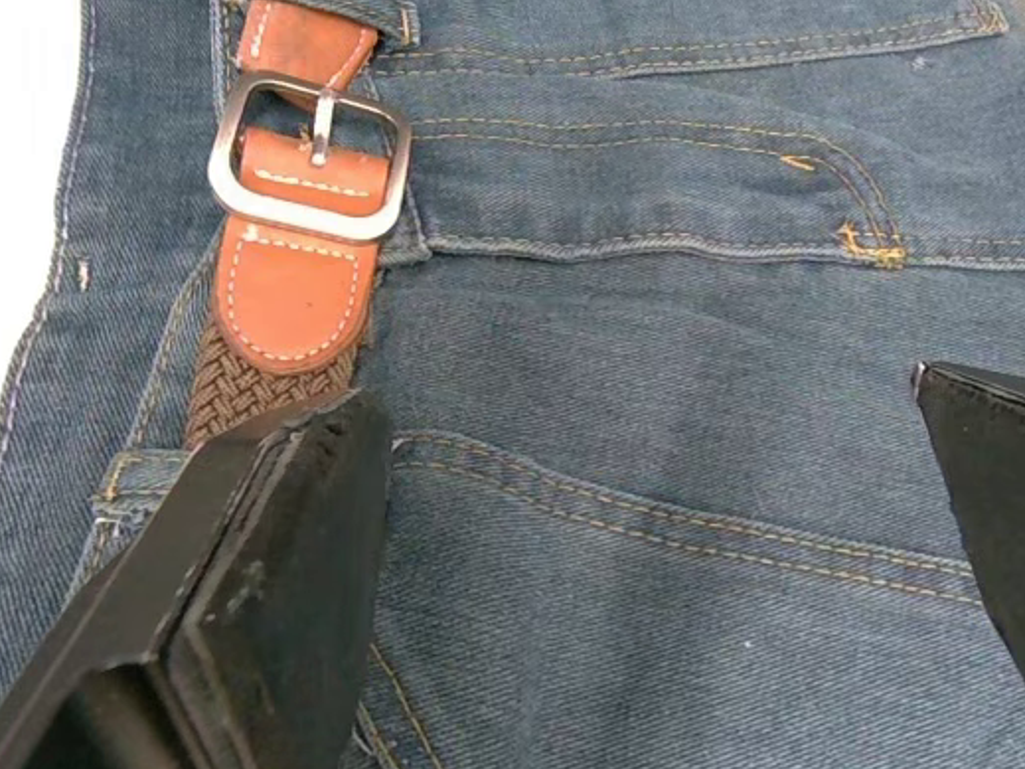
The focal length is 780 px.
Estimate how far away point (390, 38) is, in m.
0.186
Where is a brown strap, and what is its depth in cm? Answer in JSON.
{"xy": [289, 287], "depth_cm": 13.9}
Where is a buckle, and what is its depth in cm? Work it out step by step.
Pixel: (267, 208)
Edges: (217, 134), (405, 181)
Apparent size = sqrt((405 - 217)^2 + (181 - 134)^2) = 194 px
Real size: about 3.4 cm
Depth = focal length * real size / apparent size = 780 * 3.4 / 194 = 13.7 cm
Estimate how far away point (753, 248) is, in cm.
19.4
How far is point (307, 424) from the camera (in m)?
0.077
